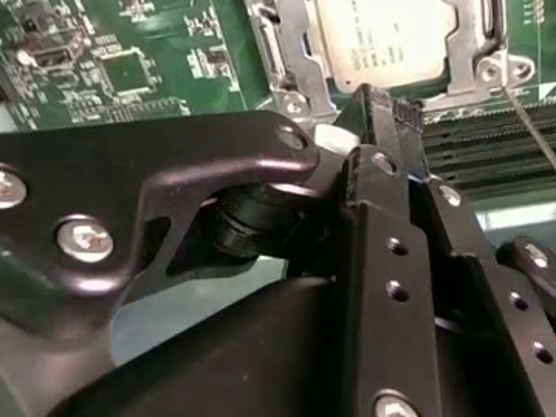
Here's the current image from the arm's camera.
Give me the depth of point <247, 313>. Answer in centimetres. Approximately 8.1 cm.
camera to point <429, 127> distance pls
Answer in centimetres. Its depth is about 22.4 cm.
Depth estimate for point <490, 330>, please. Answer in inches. The camera is 3.4 in from point <490, 330>.
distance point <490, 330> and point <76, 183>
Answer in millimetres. ~60 mm
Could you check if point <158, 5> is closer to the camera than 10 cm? No.
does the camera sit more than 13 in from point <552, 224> No.
